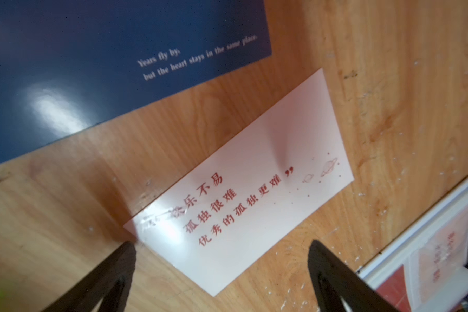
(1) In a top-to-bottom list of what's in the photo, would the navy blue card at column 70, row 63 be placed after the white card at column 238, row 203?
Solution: no
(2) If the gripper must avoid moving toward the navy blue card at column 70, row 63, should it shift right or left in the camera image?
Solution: right
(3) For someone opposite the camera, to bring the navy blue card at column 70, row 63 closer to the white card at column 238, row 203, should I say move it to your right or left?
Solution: left
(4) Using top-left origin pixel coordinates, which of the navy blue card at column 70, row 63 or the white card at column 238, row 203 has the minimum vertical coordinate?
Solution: the navy blue card
